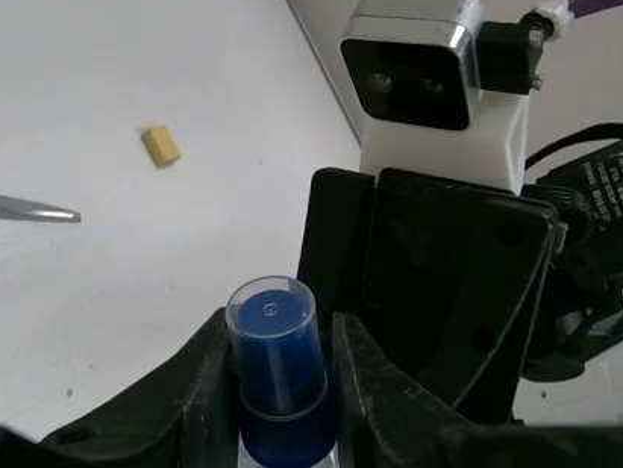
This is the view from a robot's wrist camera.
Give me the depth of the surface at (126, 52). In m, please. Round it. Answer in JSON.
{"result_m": 0.55}
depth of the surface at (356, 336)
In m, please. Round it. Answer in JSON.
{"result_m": 0.12}
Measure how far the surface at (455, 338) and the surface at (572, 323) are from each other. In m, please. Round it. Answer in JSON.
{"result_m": 0.15}
